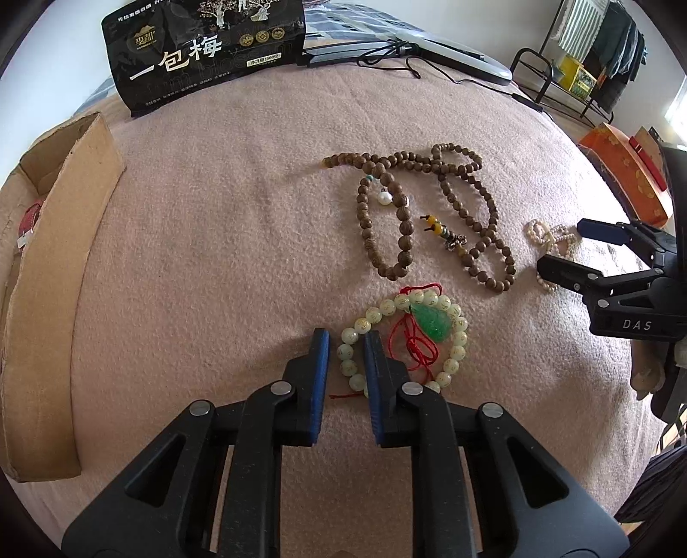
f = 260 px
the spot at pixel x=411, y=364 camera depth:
11.6 centimeters.
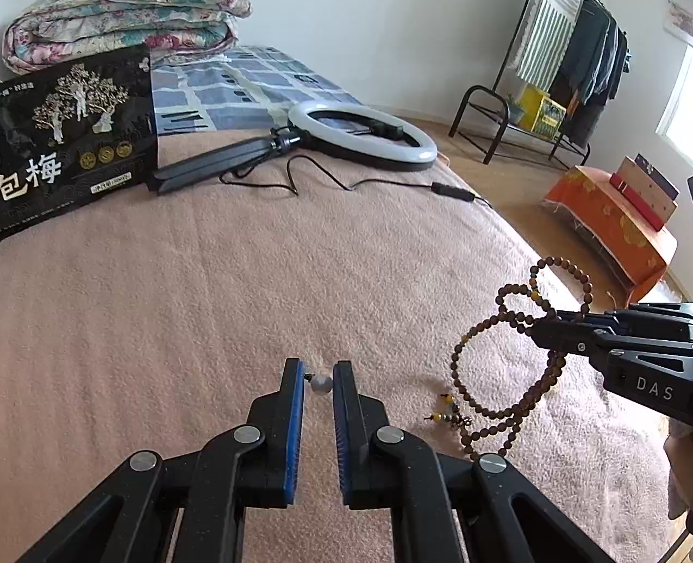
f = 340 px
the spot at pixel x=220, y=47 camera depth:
77.5 centimeters.
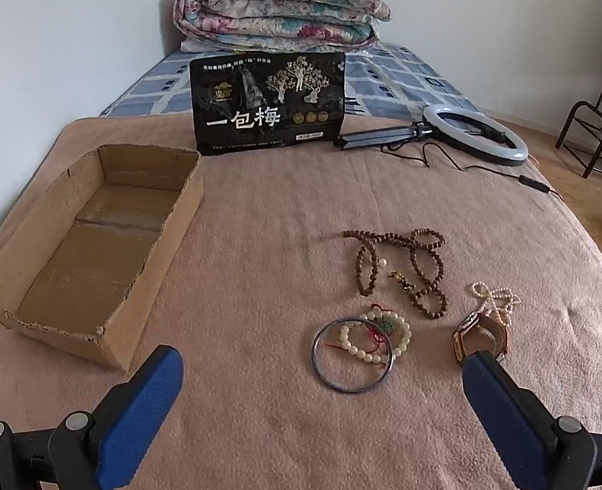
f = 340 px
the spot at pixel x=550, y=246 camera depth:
40.7 centimeters.
